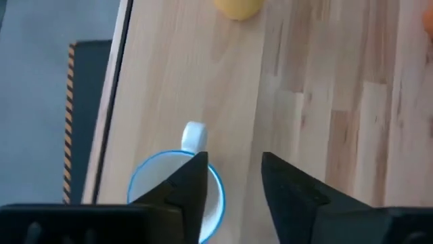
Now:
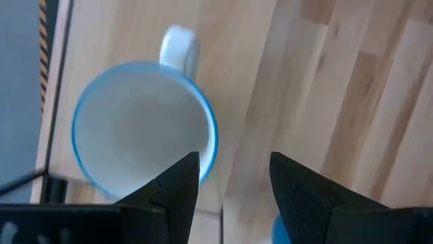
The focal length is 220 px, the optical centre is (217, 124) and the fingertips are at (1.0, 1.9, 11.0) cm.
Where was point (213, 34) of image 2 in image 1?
[215, 114]
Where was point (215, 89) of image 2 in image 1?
[220, 154]
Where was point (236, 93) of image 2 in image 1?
[237, 155]
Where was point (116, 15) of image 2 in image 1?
[145, 109]
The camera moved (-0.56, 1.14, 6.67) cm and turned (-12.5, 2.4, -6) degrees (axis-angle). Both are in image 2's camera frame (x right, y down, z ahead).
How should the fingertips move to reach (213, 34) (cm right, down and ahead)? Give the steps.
Match in image 1: (215, 114)
Lens distortion: small
With the camera's turn undone = (215, 114) rotated by (12.5, -2.4, 6) degrees = (209, 64)
Shift in y = 64 - 34 = 30 px
Pixels from centre = 64 - 124 = -60 px
Depth = (focal length × move down - pixels from centre × move ahead) / shift = (220 × 1.14 - (-60) × 6.67) / 30 = (250.8 - (-400.2)) / 30 = 651 / 30 = 21.7 cm
Right of the camera = (x - centre x) × depth / focal length = (213 - 217) × 21.7 / 220 = -0.4 cm
Down from the camera = (y - centre y) × depth / focal length = (34 - 124) × 21.7 / 220 = -8.9 cm
From the fingertips = (right, down, depth) - fingertips = (-0.4, -8.9, 21.7) - (1.0, 1.9, 11.0) = (-1.4, -10.8, 10.7) cm
Between the fingers? no
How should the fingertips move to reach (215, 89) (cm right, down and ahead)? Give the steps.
Match in image 1: (220, 154)
Lens distortion: small
With the camera's turn undone = (220, 154) rotated by (12.5, -2.4, 6) degrees = (210, 106)
Shift in y = 106 - 89 = 17 px
Pixels from centre = 106 - 124 = -18 px
Depth = (focal length × move down - pixels from centre × move ahead) / shift = (220 × 1.14 - (-18) × 6.67) / 17 = (250.8 - (-120.06)) / 17 = 370.86 / 17 = 21.8 cm
Right of the camera = (x - centre x) × depth / focal length = (215 - 217) × 21.8 / 220 = -0.2 cm
Down from the camera = (y - centre y) × depth / focal length = (89 - 124) × 21.8 / 220 = -3.5 cm
From the fingertips = (right, down, depth) - fingertips = (-0.2, -3.5, 21.8) - (1.0, 1.9, 11.0) = (-1.2, -5.4, 10.8) cm
Between the fingers? no
